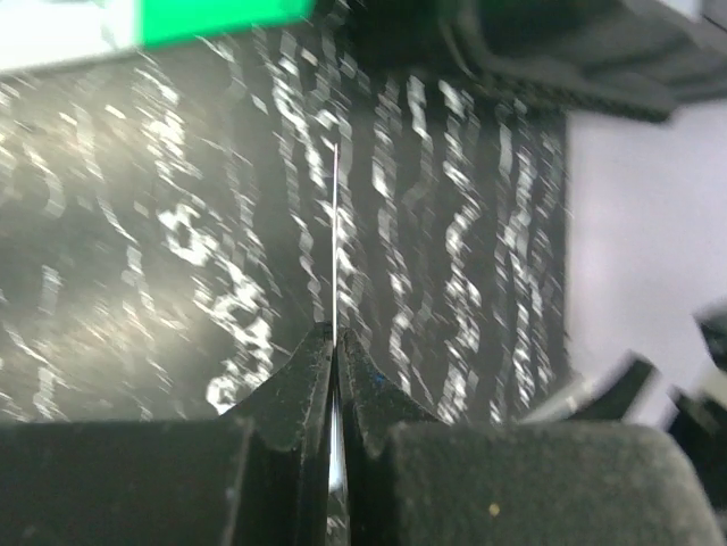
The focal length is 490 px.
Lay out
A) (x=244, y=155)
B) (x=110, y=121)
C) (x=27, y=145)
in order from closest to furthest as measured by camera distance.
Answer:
(x=27, y=145) → (x=110, y=121) → (x=244, y=155)

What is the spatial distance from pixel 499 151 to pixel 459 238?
0.113m

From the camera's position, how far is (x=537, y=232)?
641mm

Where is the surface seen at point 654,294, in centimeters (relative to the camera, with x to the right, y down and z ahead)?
(40.3, 2.9, 69.4)

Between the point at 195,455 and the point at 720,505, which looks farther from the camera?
the point at 720,505

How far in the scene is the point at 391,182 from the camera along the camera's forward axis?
0.456m

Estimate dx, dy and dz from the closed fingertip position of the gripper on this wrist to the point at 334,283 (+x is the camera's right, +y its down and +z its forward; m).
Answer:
(-0.016, -0.010, 0.272)

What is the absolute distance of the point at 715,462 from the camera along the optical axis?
0.902 ft

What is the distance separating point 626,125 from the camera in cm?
65.8

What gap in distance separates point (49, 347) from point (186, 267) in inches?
3.83

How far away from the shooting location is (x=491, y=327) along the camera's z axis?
0.600 m

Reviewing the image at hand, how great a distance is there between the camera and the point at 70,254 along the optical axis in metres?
0.288

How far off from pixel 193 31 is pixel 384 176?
0.210 meters

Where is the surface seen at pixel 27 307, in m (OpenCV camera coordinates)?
(-0.197, 0.020, 0.276)

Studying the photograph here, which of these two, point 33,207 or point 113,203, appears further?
point 113,203

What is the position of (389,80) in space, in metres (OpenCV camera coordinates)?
(0.022, -0.170, 0.437)

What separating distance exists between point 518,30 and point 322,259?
21.9 cm

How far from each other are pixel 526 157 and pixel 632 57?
0.742 ft

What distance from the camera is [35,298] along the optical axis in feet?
0.914

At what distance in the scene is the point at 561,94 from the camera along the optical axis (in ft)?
1.397

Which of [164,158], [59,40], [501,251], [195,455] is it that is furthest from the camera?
[501,251]

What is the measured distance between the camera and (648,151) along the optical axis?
25.51 inches

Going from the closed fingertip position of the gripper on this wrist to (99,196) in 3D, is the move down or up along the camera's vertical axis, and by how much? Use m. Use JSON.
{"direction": "up", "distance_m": 0.066}

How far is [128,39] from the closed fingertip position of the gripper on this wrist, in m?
0.219

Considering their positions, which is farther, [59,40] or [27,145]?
[27,145]

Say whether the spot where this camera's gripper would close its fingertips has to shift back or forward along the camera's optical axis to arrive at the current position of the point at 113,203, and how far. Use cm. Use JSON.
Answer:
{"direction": "forward", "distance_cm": 15.0}

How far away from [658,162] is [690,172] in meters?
0.039
